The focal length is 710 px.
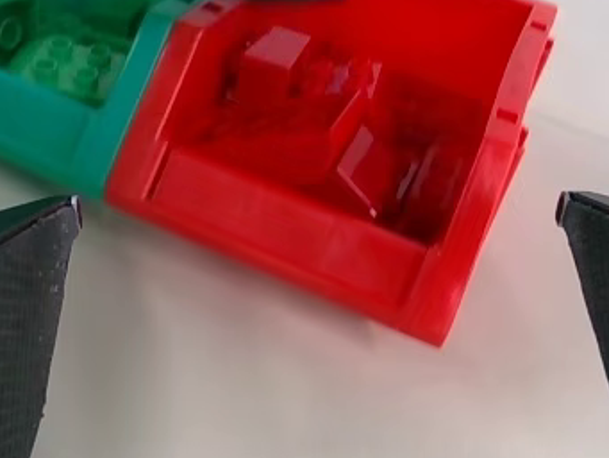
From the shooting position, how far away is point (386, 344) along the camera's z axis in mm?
241

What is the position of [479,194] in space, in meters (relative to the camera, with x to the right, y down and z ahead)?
(0.052, -0.011, 0.213)

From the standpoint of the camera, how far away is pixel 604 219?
9.3cm

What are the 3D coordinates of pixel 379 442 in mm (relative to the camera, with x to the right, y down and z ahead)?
(22, 62, 212)

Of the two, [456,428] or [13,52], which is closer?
[456,428]

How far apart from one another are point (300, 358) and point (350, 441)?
0.031m

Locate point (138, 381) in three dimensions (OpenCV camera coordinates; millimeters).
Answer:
(-50, 45, 215)

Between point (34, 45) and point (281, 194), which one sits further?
point (34, 45)

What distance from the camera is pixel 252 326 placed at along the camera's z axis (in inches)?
9.36

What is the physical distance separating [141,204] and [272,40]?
8.3 cm

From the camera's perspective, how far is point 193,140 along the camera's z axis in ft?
0.794

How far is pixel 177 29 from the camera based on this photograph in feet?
0.759

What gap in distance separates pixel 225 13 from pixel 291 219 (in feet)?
0.253

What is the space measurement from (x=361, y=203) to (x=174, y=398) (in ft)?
0.278

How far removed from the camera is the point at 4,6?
10.84 inches

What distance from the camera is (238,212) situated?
234 millimetres

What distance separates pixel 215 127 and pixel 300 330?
7.7 centimetres

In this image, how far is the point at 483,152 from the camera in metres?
0.213

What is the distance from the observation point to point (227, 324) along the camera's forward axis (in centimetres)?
23.6

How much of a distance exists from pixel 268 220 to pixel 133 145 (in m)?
0.051
